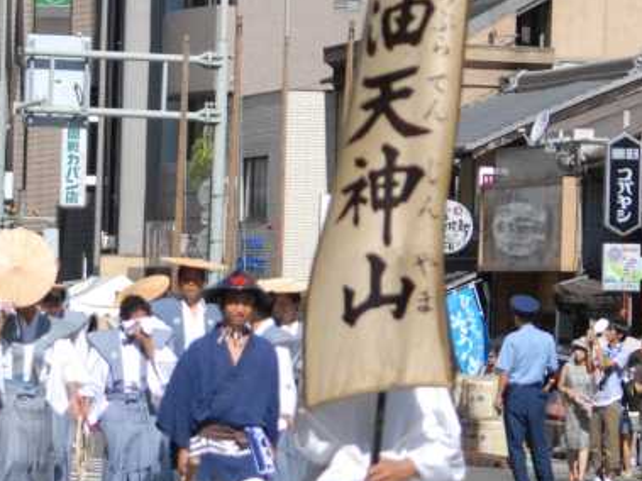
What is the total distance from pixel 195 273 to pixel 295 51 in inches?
1717

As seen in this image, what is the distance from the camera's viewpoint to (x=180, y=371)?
599 inches

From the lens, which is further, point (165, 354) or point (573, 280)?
point (573, 280)

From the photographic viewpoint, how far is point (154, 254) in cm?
6851

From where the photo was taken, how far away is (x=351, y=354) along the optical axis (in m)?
9.40

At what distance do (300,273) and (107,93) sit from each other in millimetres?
13328

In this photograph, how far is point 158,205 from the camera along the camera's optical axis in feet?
233

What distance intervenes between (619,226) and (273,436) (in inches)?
1170

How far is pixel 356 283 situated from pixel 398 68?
0.77 metres

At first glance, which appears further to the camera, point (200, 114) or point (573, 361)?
point (200, 114)

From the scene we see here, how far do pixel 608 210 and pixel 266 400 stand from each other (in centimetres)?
2970

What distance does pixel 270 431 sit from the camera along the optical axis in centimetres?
1523

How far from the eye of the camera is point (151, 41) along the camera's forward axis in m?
69.1

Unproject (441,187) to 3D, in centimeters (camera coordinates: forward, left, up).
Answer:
(936, -41, 18)

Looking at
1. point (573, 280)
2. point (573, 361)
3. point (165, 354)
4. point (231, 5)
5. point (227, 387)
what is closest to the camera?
point (227, 387)

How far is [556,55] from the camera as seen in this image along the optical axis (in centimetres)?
5673

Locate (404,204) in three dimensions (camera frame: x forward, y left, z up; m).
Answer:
(9.44, -0.29, 0.13)

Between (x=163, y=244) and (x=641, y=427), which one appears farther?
(x=163, y=244)

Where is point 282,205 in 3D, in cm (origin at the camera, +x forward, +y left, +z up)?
(5931, 85, 76)

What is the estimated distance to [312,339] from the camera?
9535 millimetres

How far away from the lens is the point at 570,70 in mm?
53870

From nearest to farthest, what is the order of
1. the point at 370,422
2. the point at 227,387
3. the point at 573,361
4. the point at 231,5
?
the point at 370,422, the point at 227,387, the point at 573,361, the point at 231,5

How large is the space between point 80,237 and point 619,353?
4180cm
